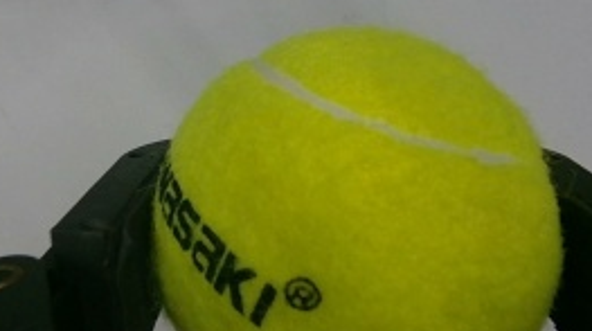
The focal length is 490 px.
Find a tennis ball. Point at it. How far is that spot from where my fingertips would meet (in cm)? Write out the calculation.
Where the fingertips would meet: at (337, 172), depth ≈ 11.2 cm
Tennis ball: at (356, 237), depth ≈ 6.1 cm
Ahead = object depth - fingertip depth = 6.1 - 11.2 = -5.1 cm
Right of the fingertips ≈ -0.2 cm
Down from the fingertips ≈ 0.5 cm
Straight-line distance = √(ahead² + right² + down²) = √((-5.1)² + (-0.2)² + 0.5²) = 5.1 cm
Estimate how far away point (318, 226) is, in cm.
6.2
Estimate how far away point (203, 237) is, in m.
0.068
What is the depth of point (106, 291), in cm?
6.9
